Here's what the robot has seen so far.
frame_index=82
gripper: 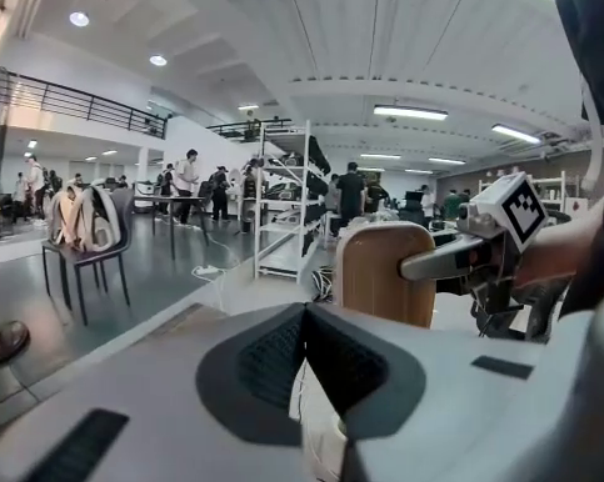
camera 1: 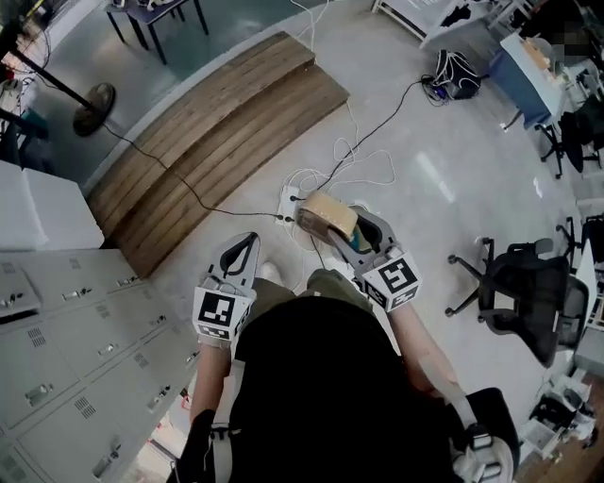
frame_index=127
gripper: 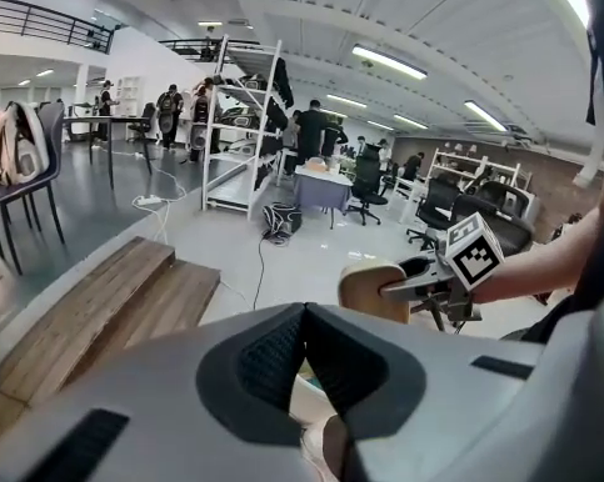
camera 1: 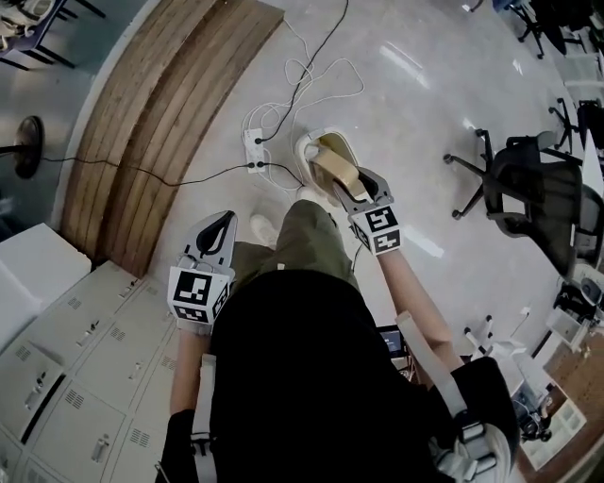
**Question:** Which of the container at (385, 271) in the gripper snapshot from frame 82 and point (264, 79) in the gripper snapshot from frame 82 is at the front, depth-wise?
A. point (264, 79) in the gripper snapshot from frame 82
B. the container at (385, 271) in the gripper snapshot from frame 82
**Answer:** B.

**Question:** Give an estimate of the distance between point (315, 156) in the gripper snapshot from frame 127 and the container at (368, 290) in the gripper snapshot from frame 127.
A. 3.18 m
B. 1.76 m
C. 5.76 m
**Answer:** A.

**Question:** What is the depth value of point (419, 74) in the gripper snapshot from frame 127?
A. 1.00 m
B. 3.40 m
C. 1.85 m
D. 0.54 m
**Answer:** C.

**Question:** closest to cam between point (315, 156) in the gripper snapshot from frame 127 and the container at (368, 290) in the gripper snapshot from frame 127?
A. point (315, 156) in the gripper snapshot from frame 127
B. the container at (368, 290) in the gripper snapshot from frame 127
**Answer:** B.

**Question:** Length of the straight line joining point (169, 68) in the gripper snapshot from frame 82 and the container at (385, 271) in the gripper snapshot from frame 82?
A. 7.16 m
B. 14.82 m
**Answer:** A.

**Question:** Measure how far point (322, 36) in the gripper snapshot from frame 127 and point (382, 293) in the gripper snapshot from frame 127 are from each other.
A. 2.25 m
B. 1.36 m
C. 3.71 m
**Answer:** C.

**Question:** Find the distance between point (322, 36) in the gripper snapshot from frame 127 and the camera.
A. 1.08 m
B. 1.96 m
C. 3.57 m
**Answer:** B.

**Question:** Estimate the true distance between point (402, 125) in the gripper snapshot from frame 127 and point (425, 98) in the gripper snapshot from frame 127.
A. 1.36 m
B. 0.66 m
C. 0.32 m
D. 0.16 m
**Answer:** A.

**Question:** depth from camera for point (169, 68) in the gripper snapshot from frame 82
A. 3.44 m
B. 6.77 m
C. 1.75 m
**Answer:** A.

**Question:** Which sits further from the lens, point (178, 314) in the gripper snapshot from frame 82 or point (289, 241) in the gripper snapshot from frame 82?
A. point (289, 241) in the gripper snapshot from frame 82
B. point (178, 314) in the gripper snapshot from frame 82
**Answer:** A.

